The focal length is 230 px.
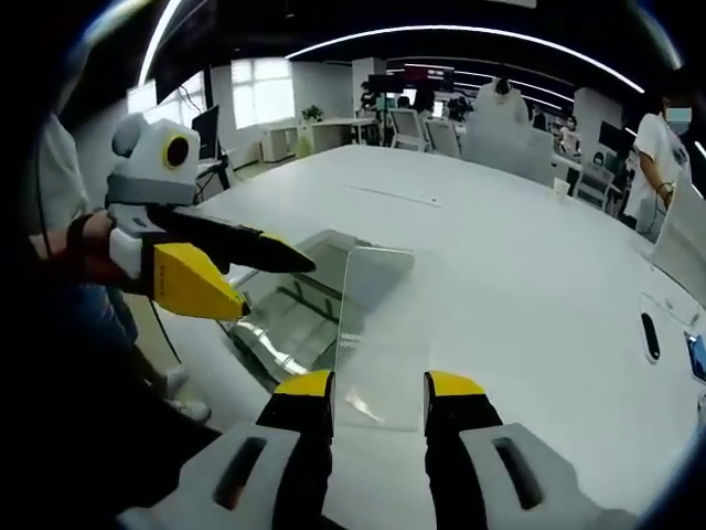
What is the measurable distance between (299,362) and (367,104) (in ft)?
16.00

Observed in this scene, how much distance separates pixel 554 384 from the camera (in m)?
0.18

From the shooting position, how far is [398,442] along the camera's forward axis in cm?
16.7

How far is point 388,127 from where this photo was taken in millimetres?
3791

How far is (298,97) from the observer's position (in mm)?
4117

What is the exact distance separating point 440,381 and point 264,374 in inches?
8.14

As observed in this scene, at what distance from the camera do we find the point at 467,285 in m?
0.32

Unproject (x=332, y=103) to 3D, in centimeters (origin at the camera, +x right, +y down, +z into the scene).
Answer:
(-98.5, -423.4, 477.8)

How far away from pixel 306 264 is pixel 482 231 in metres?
0.39

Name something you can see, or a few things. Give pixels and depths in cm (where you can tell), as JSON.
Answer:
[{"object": "clear divider", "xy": [373, 320]}, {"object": "white table", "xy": [519, 253], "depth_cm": 38.4}, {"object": "clear guide fixture", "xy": [281, 320]}]

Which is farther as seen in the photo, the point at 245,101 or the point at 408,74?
the point at 245,101

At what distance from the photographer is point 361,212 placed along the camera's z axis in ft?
1.67

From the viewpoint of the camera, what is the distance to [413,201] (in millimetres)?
555

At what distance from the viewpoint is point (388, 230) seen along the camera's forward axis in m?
0.45

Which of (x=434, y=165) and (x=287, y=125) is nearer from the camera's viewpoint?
(x=434, y=165)

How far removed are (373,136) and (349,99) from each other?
231.0cm

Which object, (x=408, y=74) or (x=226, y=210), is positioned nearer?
(x=226, y=210)

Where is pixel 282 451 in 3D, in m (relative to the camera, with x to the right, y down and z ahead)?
(-0.025, 0.051, 0.047)
